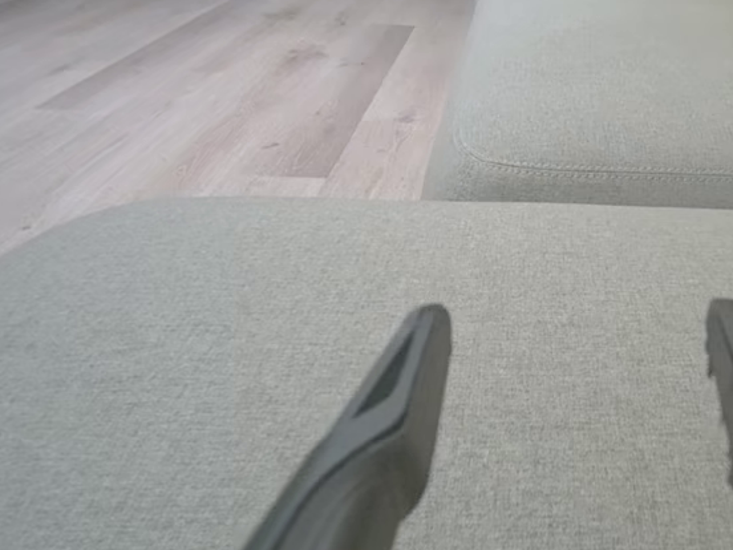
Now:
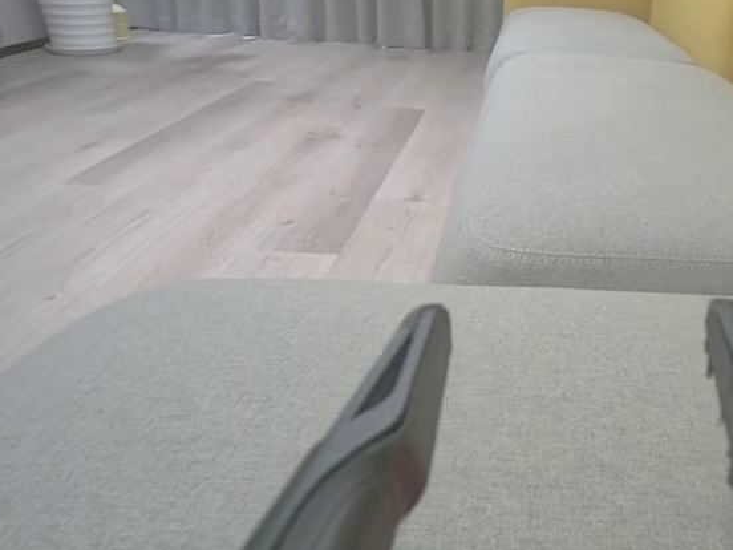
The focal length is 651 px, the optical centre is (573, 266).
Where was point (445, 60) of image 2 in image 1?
out of view
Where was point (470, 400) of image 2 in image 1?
[462, 328]
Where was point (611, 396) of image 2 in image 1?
[626, 321]
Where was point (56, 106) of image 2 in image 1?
[25, 29]
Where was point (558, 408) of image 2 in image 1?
[564, 336]
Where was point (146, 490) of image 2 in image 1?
[78, 439]
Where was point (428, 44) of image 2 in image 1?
out of view
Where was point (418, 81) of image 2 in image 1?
out of view
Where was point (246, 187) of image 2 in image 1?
[227, 110]
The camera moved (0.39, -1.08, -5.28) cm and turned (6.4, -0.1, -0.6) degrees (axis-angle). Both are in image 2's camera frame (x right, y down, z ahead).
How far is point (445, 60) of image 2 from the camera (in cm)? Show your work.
Same point in image 1: out of view, so can't triangulate
Depth by eye ≈ 330.5 cm
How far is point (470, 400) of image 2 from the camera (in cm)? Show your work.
Same point in image 1: (462, 328)
Lens distortion: small
With the camera's turn undone = (462, 328) rotated by (-6.4, 0.1, 0.6) degrees = (460, 401)
Shift in x = 460 - 470 = -10 px
Pixels from centre = 460 - 573 = -113 px
Depth = (focal length × move right - pixels from centre × move ahead) / shift = (651 × 0.39 - (-113) × (-5.28)) / (-10) = (253.89 - 596.64) / (-10) = -342.75 / (-10) = 34.3 cm
